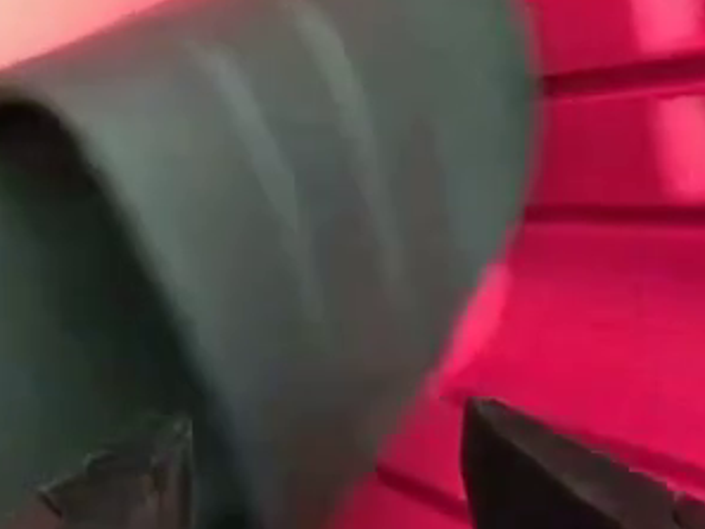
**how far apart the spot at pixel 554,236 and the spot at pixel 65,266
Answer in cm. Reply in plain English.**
About 10.8 cm apart.

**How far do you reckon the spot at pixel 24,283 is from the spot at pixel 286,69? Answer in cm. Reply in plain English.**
Best guess: 5.8 cm.

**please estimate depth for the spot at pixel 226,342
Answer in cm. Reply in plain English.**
Looks like 10.8 cm.

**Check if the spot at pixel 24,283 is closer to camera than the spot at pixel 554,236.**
yes

